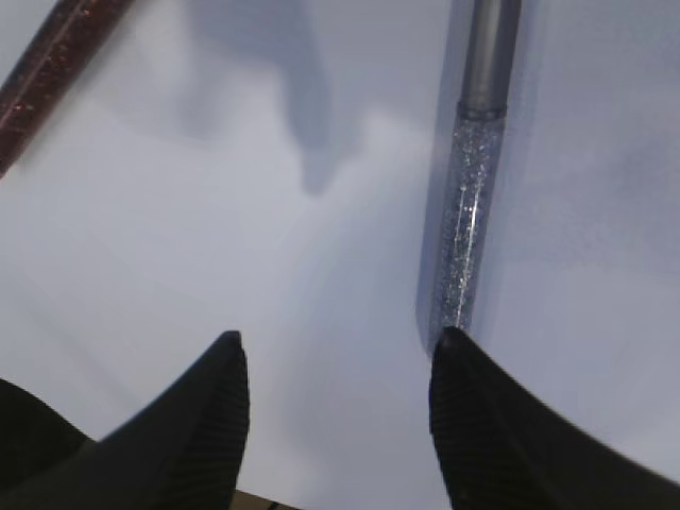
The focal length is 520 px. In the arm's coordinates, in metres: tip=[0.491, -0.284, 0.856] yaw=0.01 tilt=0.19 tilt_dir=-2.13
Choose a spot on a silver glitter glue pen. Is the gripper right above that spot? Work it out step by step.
Silver glitter glue pen: at (478, 135)
Going straight down, the gripper lands at: (353, 208)
Error right in the picture ≈ 0.035 m
Error up in the picture ≈ 0.032 m
Picture right, in the arm's axes = (cos(yaw), sin(yaw)) = (cos(0.01), sin(0.01)) = (1.000, 0.010)
Picture up, in the arm's axes = (-sin(yaw), cos(yaw)) = (-0.010, 1.000)
Move = error right × picture right + error up × picture up = 0.035 × (1.000, 0.010) + 0.032 × (-0.010, 1.000) = (0.035, 0.032) m
New position = tip + move = (0.491, -0.284) + (0.035, 0.032) = (0.526, -0.252) m
Length of the move = √(0.035² + 0.032²) = 0.047 m
Lined up (within 0.02 m)? 0.047 ≥ 0.02, so no
